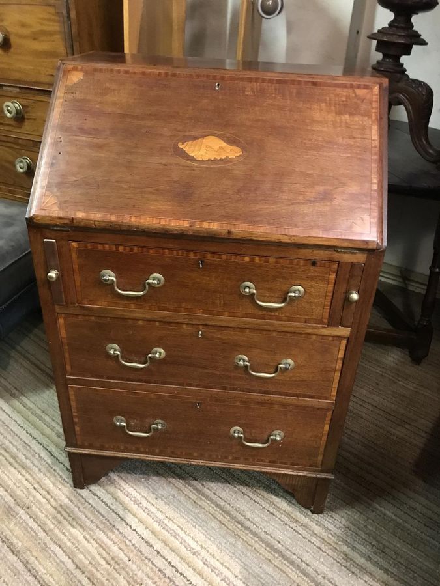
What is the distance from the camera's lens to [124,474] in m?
1.35

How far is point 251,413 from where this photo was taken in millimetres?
1125

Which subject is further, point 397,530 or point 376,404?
point 376,404

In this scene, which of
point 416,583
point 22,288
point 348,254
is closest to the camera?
point 348,254

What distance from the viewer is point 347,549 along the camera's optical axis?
1.20 meters

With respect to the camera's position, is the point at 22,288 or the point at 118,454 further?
the point at 22,288

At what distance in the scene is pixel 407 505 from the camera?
1.32 metres

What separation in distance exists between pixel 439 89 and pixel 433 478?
132 cm

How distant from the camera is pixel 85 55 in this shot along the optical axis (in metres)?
1.10

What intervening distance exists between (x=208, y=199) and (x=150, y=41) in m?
0.80

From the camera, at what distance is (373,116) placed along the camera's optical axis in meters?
0.94

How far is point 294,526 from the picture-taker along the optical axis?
4.09ft

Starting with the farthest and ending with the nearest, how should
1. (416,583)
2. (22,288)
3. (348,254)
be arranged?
(22,288), (416,583), (348,254)

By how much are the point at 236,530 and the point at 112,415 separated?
43cm

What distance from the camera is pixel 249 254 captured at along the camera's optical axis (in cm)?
90

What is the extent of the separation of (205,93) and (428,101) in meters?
0.60

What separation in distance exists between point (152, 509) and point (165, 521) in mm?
48

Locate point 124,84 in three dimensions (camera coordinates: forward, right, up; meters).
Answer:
(0.98, -0.19, 0.41)

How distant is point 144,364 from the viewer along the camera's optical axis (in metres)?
1.08

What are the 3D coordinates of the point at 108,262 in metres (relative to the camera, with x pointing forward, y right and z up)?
(0.94, -0.21, 0.06)

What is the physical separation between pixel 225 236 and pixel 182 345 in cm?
28

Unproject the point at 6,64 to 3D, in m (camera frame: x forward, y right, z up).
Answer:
(1.39, -0.60, 0.64)

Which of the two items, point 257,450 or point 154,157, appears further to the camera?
point 257,450
